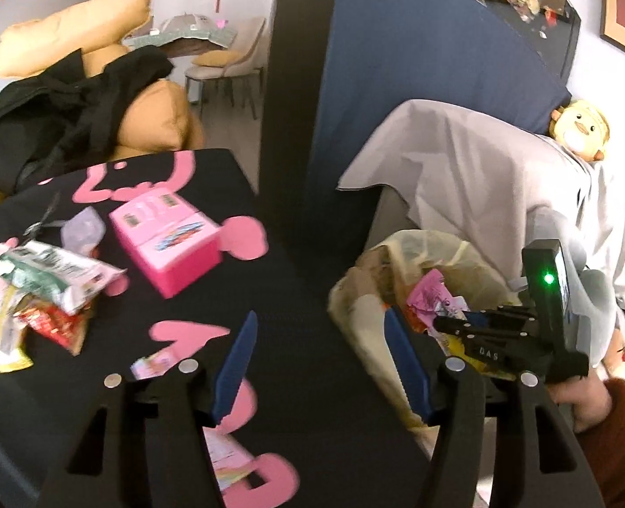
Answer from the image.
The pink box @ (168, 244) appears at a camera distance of 210 mm.
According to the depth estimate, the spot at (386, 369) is 199 mm from the camera.
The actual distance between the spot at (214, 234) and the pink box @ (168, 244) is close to 44 mm.
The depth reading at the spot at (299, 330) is 230 mm.
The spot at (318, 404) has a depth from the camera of 185 mm.
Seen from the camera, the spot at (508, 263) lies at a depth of 286 mm.
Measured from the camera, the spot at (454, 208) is 348 mm away.
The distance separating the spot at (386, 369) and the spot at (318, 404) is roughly 61 mm.
